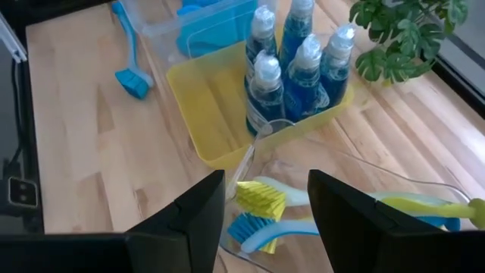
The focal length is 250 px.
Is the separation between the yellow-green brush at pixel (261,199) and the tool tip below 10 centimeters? No.
